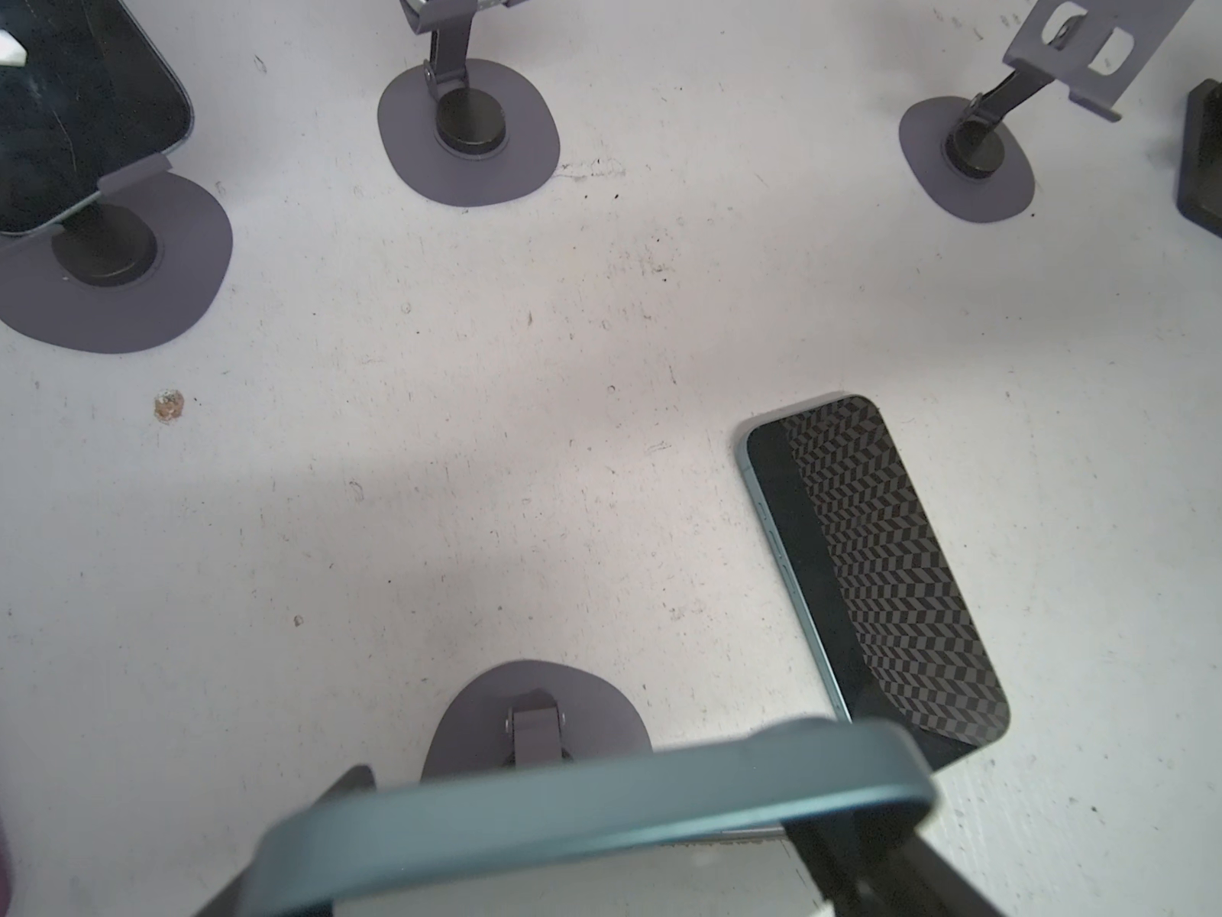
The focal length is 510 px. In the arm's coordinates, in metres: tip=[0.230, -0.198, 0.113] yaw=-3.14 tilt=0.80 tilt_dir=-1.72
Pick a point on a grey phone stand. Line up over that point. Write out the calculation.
Grey phone stand: pixel (536, 723)
Going straight down, the gripper lands at: (548, 749)
Gap right in the image ≈ -0.004 m
Gap up in the image ≈ 0.007 m
Image right, in the arm's axes = (cos(yaw), sin(yaw)) = (cos(-3.14), sin(-3.14)) = (-1.000, -0.002)
Image up, in the arm's axes = (-sin(yaw), cos(yaw)) = (0.002, -1.000)
Move = gap right × image right + gap up × image up = -0.004 × (-1.000, -0.002) + 0.007 × (0.002, -1.000) = (0.004, -0.007) m
New position = tip + move = (0.230, -0.198) + (0.004, -0.007) = (0.234, -0.205) m
Distance to move = √(0.004² + (-0.007)²) = 0.008 m
Lined up to begin with (within 0.02 m)? 0.008 < 0.02, so yes
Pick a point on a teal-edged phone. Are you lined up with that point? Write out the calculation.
Teal-edged phone: pixel (671, 785)
Going straight down, the gripper lands at: (548, 749)
Gap right in the image ≈ 0.001 m
Gap up in the image ≈ 0.010 m, after correcting for the viewing angle (in raw pixels, the point is below the landing spot)
Image right, in the arm's axes = (cos(yaw), sin(yaw)) = (cos(-3.14), sin(-3.14)) = (-1.000, -0.002)
Image up, in the arm's axes = (-sin(yaw), cos(yaw)) = (0.002, -1.000)
Move = gap right × image right + gap up × image up = 0.001 × (-1.000, -0.002) + 0.010 × (0.002, -1.000) = (-0.001, -0.010) m
New position = tip + move = (0.230, -0.198) + (-0.001, -0.010) = (0.229, -0.208) m
Distance to move = √((-0.001)² + (-0.010)²) = 0.010 m
Lined up (within 0.02 m)? 0.010 < 0.02, so yes
